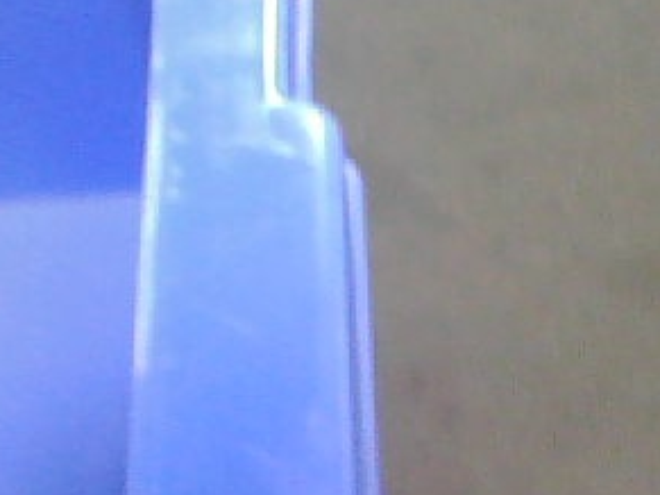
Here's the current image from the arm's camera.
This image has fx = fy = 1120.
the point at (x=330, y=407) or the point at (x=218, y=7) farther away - The point at (x=218, y=7).
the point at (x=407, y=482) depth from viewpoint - 48.3 centimeters.
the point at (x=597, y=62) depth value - 65.6 centimeters.
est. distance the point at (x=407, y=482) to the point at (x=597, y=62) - 29.1 centimeters.
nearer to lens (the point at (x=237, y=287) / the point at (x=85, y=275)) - The point at (x=237, y=287).
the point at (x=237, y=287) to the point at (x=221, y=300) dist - 0.2 centimeters.
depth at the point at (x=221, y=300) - 11.4 centimeters.
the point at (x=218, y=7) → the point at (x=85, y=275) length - 19.1 centimeters.
